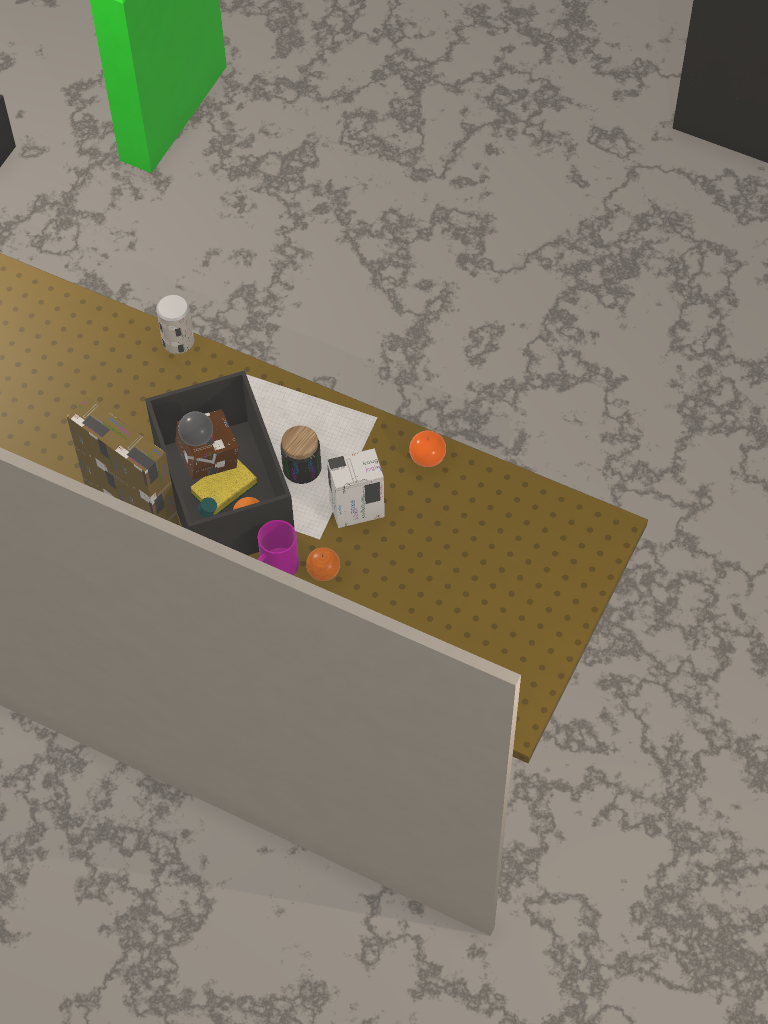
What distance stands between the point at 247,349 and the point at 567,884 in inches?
60.06

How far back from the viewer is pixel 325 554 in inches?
154.72

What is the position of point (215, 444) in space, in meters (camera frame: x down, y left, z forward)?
(-0.130, 0.325, 3.995)

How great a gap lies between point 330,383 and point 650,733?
1.150m

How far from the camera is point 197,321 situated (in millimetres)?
5024

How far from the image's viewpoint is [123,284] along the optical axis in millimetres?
5082

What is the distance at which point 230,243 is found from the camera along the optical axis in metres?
5.142

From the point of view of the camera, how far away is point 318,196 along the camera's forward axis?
5.213 metres

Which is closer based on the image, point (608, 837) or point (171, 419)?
point (171, 419)

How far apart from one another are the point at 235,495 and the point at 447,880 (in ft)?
2.844

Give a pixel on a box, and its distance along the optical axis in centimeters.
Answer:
(215, 445), 399.4 centimeters

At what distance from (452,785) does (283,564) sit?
21.84 inches

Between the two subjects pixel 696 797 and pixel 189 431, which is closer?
pixel 189 431

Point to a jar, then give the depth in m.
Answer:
[300,454], 3.986 m

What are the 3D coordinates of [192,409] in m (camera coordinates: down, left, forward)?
(-0.200, 0.374, 4.048)

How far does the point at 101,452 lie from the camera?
383.6 centimetres

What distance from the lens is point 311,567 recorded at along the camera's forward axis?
3.929m

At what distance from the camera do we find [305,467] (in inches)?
158.21

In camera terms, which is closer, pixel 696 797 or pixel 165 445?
pixel 165 445
